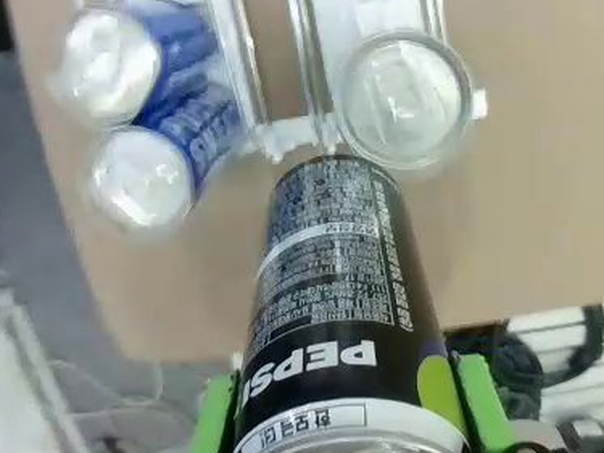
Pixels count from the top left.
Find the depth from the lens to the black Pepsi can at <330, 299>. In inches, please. 5.4 inches.
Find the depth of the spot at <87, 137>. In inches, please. 15.6 inches.
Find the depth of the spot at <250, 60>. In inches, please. 14.2 inches.
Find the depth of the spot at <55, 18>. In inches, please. 14.3 inches.
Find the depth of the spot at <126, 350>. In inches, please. 18.4 inches.
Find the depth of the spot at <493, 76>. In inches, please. 13.9 inches.
